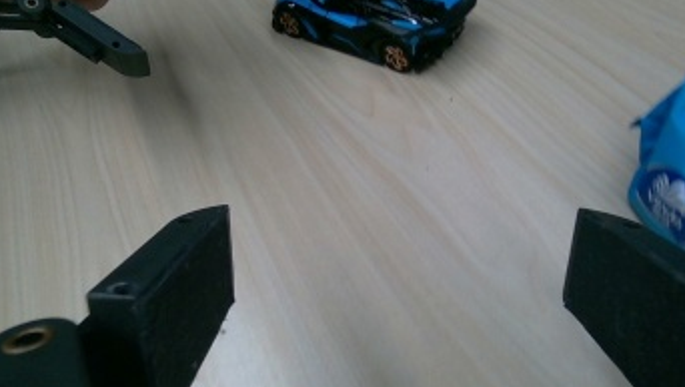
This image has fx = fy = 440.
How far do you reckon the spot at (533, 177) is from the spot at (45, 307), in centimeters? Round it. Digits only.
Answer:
25
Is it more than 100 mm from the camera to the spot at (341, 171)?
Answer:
yes
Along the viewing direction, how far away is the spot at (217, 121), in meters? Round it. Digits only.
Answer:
0.28
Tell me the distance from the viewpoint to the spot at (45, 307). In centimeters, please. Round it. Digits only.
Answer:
22
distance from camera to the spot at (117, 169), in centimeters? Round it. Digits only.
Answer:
27
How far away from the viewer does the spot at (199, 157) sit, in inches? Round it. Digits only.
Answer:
10
